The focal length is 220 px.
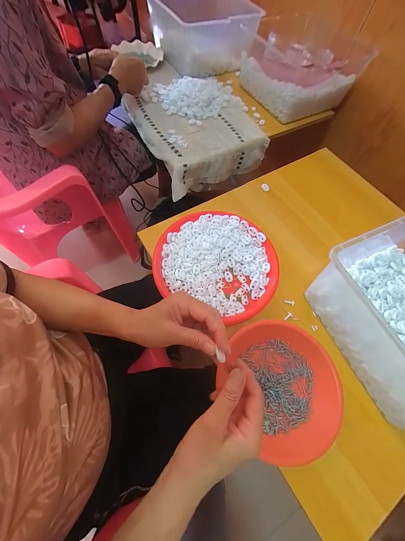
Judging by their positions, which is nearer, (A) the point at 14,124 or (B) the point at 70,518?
(B) the point at 70,518

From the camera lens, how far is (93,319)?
290 mm

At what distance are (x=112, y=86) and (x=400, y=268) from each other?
2.450 feet

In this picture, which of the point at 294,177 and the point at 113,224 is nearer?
the point at 294,177

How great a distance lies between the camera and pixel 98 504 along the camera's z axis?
1.112ft

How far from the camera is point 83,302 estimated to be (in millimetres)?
300

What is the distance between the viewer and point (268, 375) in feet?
1.18

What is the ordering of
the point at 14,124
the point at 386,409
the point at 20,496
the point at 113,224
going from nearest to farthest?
1. the point at 20,496
2. the point at 386,409
3. the point at 14,124
4. the point at 113,224

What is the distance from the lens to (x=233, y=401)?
22.7 cm

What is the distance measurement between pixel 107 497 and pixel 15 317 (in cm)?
33.0

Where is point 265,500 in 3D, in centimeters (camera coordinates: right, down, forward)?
(18.3, 66.5, 62.7)

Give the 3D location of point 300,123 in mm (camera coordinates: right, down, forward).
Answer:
(293, -439, 648)

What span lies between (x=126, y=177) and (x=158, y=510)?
0.72 m

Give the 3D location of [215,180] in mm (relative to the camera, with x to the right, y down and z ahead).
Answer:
(39, -264, 641)

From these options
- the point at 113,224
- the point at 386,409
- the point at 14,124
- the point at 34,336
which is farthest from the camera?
the point at 113,224

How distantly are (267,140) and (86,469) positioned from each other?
0.78 meters

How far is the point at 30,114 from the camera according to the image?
414mm

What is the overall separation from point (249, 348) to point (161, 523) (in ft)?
0.78

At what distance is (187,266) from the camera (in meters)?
0.42

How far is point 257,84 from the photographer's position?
2.086 ft

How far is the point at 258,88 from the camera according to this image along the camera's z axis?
64.0 cm

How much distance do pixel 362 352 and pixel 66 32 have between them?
73.82 inches

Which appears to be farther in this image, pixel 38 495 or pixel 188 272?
pixel 188 272
